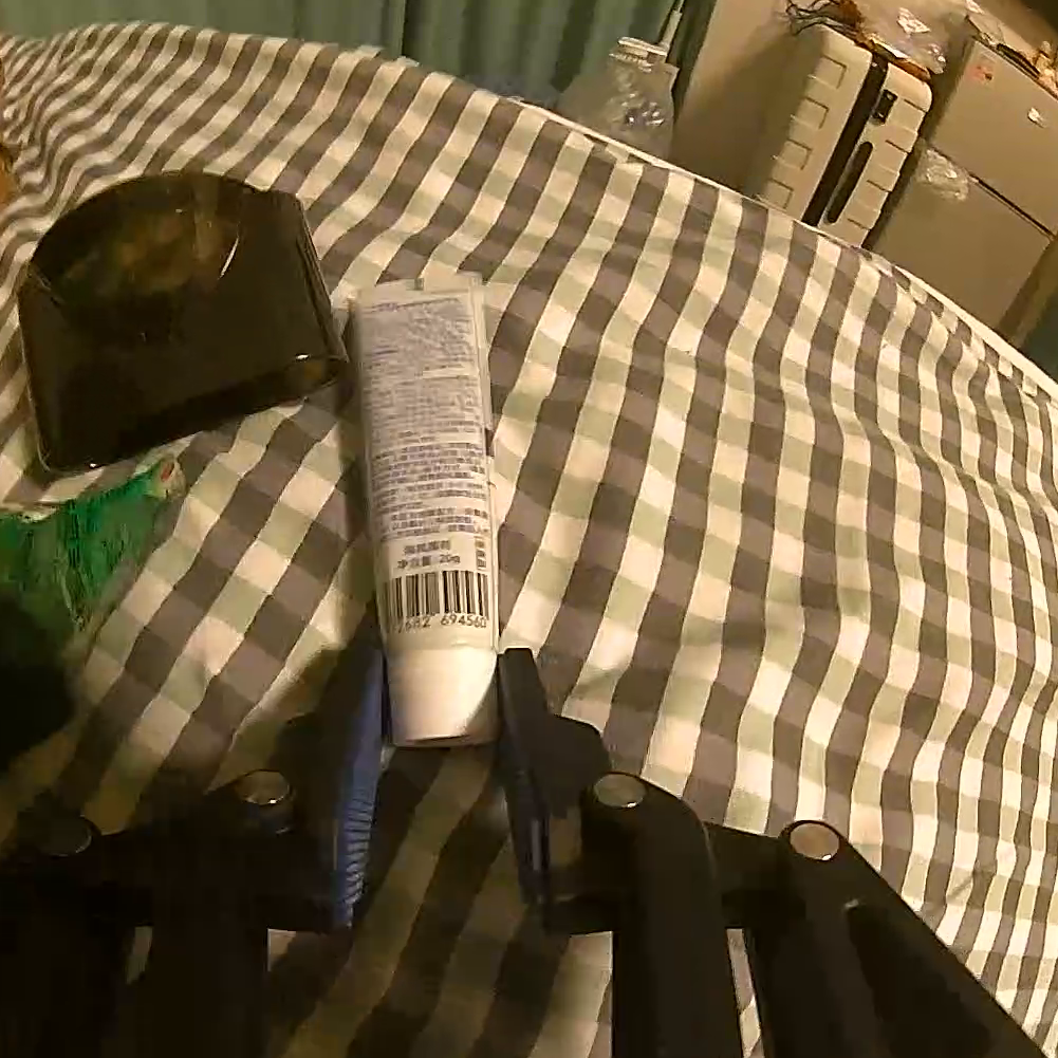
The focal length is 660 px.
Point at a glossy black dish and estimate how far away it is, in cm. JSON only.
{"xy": [166, 317], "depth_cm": 12.1}
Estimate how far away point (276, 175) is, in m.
0.194
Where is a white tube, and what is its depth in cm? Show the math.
Location: (430, 423)
Opposite edges: (368, 518), (495, 505)
Apparent span = √((495 - 368)² + (518 - 505)²) = 128 px
Real span ≈ 2.4 cm
Depth = focal length · real span / apparent span = 660 · 2.4 / 128 = 12.4 cm
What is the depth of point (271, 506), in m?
0.136
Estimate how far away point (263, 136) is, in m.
0.202
